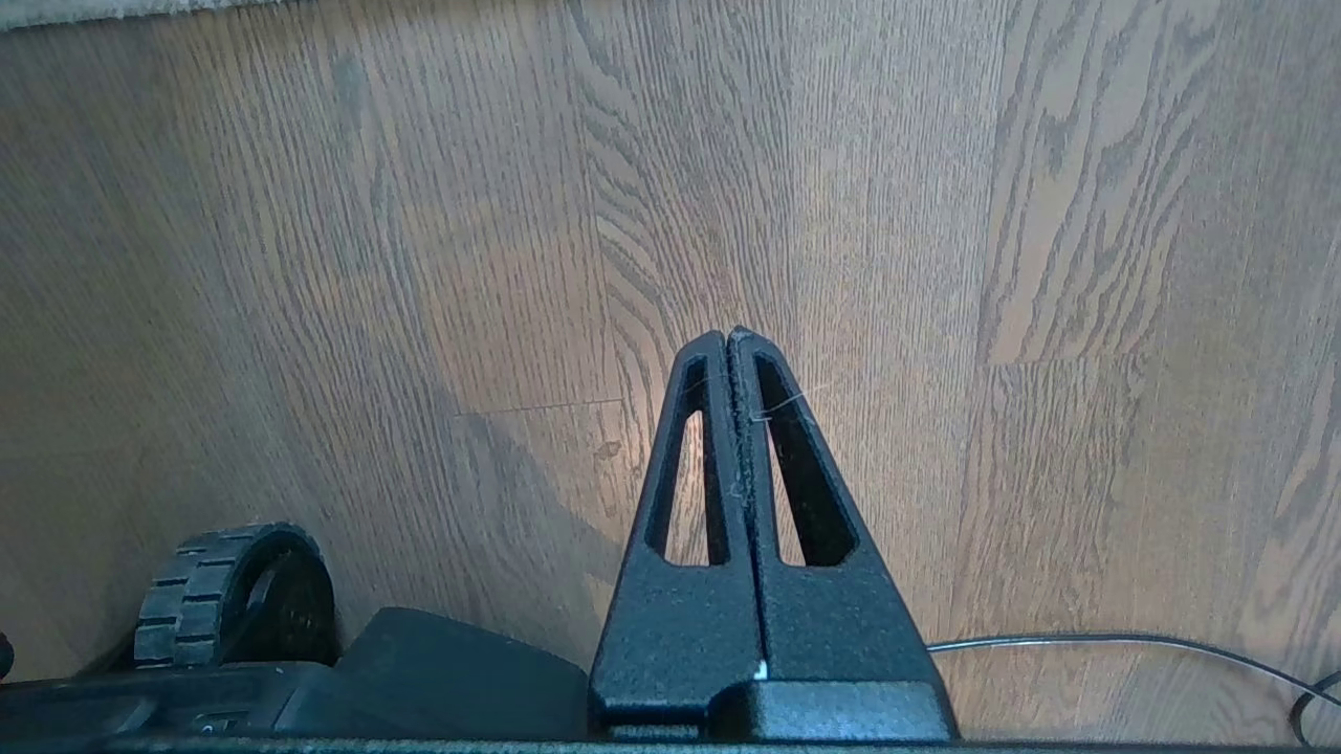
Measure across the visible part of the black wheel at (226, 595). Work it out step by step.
True size ≈ 12.5 cm
Edge pixels: (145, 598), (332, 592)
Apparent size = sqrt((332 - 145)^2 + (598 - 592)^2) = 187 px
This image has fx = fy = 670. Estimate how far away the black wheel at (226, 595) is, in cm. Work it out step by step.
Depth = focal length * true size / apparent size = 670 * 12.5 / 187 = 44.8 cm
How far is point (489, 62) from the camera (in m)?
0.39
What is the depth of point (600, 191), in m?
0.42
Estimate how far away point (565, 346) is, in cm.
46.6
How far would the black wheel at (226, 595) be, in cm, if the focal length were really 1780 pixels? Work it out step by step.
Depth = focal length * true size / apparent size = 1780 * 12.5 / 187 = 119.0 cm
